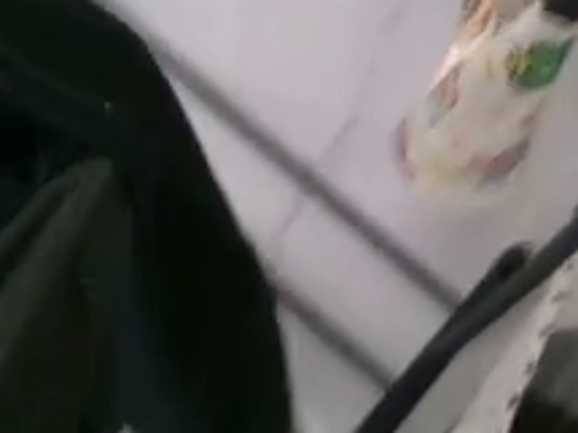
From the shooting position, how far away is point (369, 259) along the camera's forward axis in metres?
1.169

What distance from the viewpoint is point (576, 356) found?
2.836 feet

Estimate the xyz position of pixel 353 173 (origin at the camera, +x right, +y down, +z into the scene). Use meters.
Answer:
(0.093, -0.060, 1.216)

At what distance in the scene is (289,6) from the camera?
1.305m

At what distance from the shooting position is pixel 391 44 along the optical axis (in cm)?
130.6

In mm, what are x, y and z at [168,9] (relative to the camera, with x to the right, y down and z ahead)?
(-168, -296, 1273)

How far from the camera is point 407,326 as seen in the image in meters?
1.143

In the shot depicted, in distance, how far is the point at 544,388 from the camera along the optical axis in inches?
36.49

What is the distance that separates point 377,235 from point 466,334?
0.689ft

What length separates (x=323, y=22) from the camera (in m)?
1.301

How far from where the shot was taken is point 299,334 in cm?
112.0

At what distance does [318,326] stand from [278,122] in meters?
0.296

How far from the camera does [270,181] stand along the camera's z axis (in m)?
1.188

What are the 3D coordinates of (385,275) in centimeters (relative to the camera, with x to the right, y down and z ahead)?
(13.1, 7.8, 116.2)
